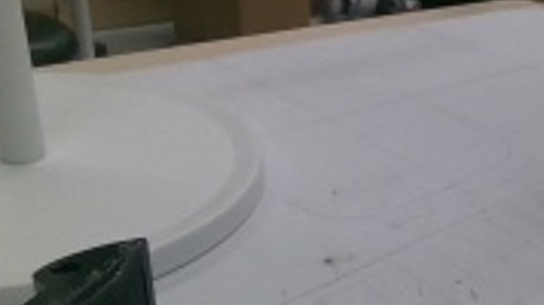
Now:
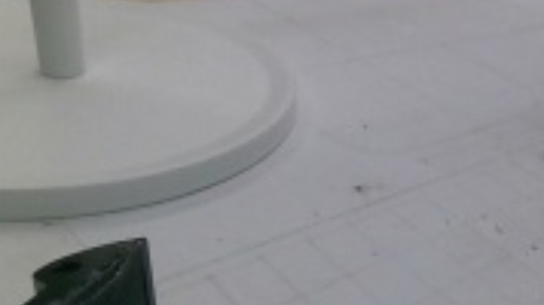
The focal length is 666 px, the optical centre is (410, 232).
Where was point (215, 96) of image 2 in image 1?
[179, 171]
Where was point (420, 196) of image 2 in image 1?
[392, 264]
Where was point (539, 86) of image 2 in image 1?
[511, 135]
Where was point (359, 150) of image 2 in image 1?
[328, 219]
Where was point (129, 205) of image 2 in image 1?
hidden
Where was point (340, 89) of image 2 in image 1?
[309, 153]
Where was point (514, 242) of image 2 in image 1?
out of view
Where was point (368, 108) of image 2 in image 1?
[338, 171]
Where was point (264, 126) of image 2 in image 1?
[229, 201]
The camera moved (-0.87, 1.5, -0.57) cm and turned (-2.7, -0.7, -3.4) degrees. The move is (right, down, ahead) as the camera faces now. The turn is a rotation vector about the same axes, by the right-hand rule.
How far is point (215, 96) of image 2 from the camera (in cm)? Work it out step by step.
Match in image 1: (179, 171)
Lens distortion: small
Corrected for the turn = (179, 171) rotated by (2.7, 0.7, 3.4) degrees = (192, 126)
Disparity in y = 126 − 96 = 30 px
Pixels from centre = 126 − 232 = -106 px
Depth = (focal length × move down − pixels from centre × move ahead) ÷ disparity = (666 × 1.5 − (-106) × (-0.57)) ÷ 30 = (999 − 60.42) ÷ 30 = 938.58 ÷ 30 = 31.3 cm
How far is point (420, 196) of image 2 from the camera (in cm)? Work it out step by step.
Match in image 1: (392, 264)
Lens distortion: small
Corrected for the turn = (392, 264) rotated by (2.7, 0.7, 3.4) degrees = (399, 232)
Disparity in y = 232 − 196 = 36 px
Pixels from centre = 232 − 232 = 0 px
Depth = (focal length × move down − pixels from centre × move ahead) ÷ disparity = (666 × 1.5 − 0 × (-0.57)) ÷ 36 = (999 − 0) ÷ 36 = 999 ÷ 36 = 27.8 cm
